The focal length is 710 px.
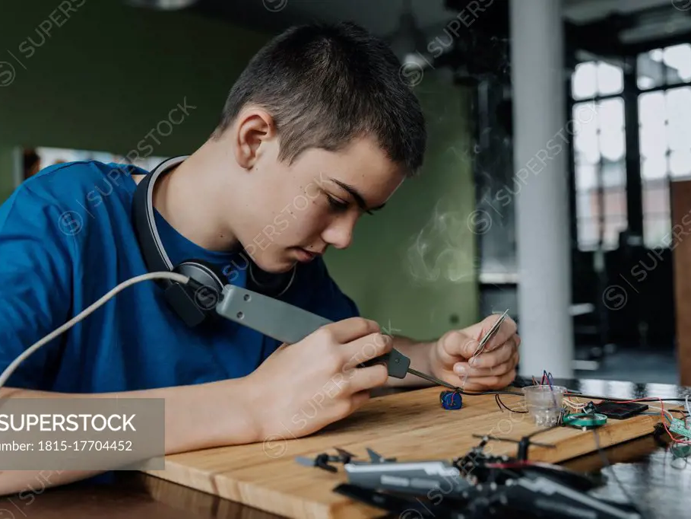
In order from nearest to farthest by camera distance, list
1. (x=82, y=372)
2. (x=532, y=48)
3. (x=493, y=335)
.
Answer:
(x=82, y=372) < (x=493, y=335) < (x=532, y=48)

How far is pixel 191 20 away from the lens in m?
4.98

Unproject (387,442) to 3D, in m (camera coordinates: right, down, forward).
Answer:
(0.05, 0.22, 0.84)

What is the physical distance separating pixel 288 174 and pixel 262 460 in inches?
17.4

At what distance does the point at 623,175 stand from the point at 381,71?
7275mm

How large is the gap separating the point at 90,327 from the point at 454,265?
5.53m

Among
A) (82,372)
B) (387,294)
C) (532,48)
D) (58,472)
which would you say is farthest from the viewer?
(387,294)

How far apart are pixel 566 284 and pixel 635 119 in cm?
518

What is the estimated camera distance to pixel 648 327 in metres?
7.55

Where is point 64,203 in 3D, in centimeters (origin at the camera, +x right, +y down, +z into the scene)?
(-40, -8, 102)

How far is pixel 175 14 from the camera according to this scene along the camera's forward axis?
15.9ft

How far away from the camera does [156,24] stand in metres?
4.71

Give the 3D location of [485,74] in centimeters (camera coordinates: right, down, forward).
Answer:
(109, -144, 554)

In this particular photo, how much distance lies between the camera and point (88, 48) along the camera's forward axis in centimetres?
428

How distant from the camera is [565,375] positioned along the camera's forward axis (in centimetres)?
317

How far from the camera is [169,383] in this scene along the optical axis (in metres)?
1.07

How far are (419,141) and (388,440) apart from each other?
1.60 ft

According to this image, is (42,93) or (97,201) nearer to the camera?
(97,201)

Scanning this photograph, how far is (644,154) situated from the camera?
767 centimetres

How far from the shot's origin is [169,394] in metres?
0.84

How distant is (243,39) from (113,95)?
132cm

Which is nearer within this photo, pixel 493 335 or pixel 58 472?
pixel 58 472
